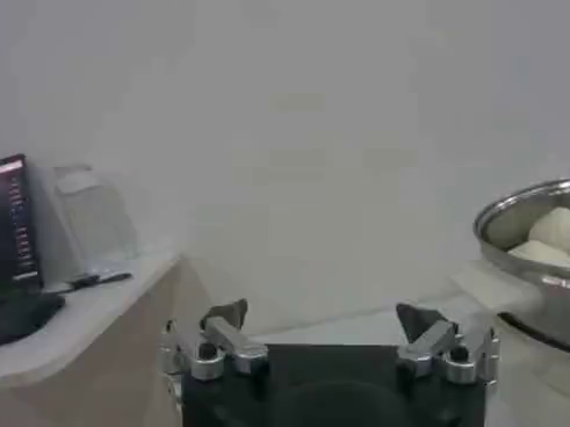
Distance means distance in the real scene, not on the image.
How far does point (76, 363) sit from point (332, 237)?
62.0 cm

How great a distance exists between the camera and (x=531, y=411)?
36.5 cm

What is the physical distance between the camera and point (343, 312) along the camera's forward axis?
740 millimetres

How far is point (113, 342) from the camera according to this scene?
2.688 ft

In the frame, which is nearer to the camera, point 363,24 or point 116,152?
point 363,24

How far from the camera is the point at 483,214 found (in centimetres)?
44.1

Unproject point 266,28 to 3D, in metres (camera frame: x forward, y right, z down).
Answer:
(0.646, -0.030, -0.312)

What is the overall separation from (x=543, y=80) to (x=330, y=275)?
493 mm

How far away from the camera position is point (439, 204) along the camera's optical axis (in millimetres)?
675

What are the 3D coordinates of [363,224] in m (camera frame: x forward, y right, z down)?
(0.700, 0.146, 0.020)

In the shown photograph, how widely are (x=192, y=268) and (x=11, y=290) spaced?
33.0cm

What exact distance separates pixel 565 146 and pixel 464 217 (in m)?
0.200

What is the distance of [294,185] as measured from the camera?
2.299ft

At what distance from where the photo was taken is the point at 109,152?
733 mm

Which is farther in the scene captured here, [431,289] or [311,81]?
[431,289]

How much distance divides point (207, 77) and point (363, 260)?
0.436 metres

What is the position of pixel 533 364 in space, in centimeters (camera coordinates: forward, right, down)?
(32.5, 22.0, 13.4)

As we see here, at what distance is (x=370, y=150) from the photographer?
669 mm

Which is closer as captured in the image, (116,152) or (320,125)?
(320,125)

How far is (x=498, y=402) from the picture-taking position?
443 mm

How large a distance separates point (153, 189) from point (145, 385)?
1.417ft
